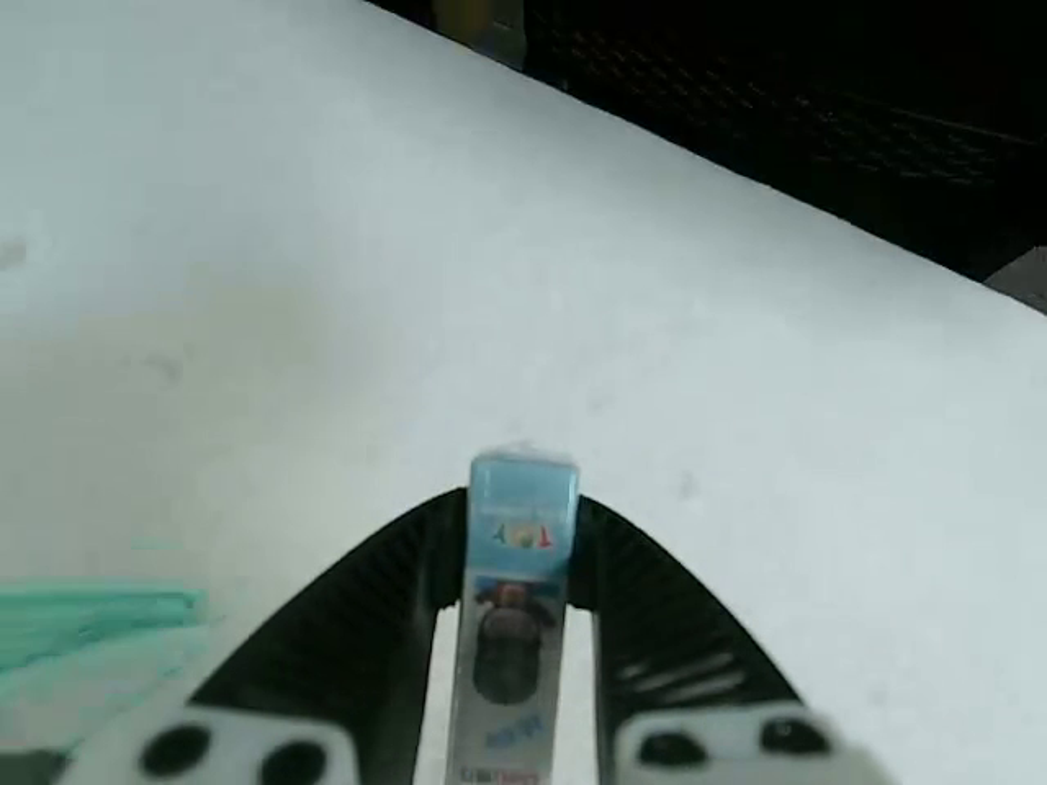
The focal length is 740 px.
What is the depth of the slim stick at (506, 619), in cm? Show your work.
Actual size ≈ 1.8 cm
Opposite edges: (460, 616), (563, 624)
Size in pixels = √((563 - 460)² + (624 - 616)²) = 103 px
Distance = focal length × actual size / size in pixels = 740 × 1.8 / 103 = 12.9 cm
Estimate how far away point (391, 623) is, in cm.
9.9
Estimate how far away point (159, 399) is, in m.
0.305
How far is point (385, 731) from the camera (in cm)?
8.2
